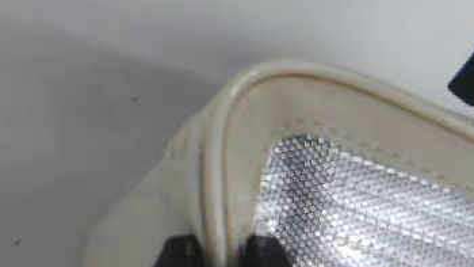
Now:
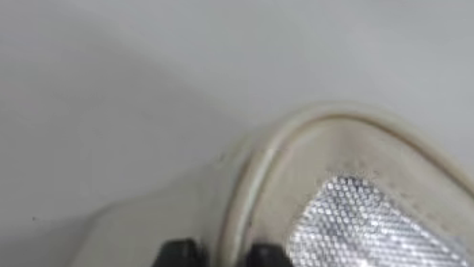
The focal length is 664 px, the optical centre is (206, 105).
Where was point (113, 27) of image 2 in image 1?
[72, 37]
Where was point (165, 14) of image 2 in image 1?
[122, 13]
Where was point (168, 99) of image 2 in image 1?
[141, 97]
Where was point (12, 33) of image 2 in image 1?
out of view
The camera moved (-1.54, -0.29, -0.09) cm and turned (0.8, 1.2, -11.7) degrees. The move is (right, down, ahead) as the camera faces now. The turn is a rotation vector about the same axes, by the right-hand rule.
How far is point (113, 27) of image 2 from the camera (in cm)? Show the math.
Match in image 1: (72, 37)
Lens distortion: small
Corrected for the turn = (72, 37) rotated by (-0.8, -1.2, 11.7) degrees = (73, 19)
Shift in x = 73 − 113 = -40 px
Pixels from centre = 73 − 206 = -133 px
Depth = (focal length × move right − pixels from centre × move ahead) ÷ shift = (664 × (-1.54) − (-133) × (-0.09)) ÷ (-40) = (-1022.56 − 11.97) ÷ (-40) = -1034.53 ÷ (-40) = 25.9 cm
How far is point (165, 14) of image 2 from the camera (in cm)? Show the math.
Match in image 1: (122, 13)
Lens distortion: small
Corrected for the turn = (122, 13) rotated by (-0.8, -1.2, 11.7) degrees = (128, 6)
Shift in x = 128 − 165 = -37 px
Pixels from centre = 128 − 206 = -78 px
Depth = (focal length × move right − pixels from centre × move ahead) ÷ shift = (664 × (-1.54) − (-78) × (-0.09)) ÷ (-37) = (-1022.56 − 7.02) ÷ (-37) = -1029.58 ÷ (-37) = 27.8 cm
